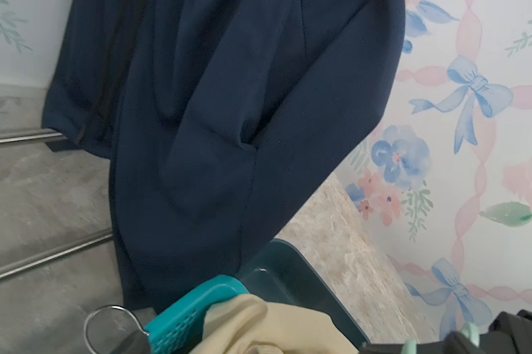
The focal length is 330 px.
(1) How far should the end effector advance along its axis to be level with the navy shorts near (237, 60) in meters? No need to be exact. Just the number.
Solution: 0.19
(2) How far should the end effector advance along its axis to be level with the teal basket near (185, 322) in meters? No need to be exact. Just the number.
Solution: 0.18
(3) How far across, left or right, is the teal basket near (185, 322) from the jaws in meters? No need to be exact. Just the number. Positive means right.
Solution: -0.12
(4) how far left-right is the navy shorts near (237, 60) relative to the hand
Report lengths in meters. No need to be exact. Just the number. Use signs: + is right.
Solution: -0.05
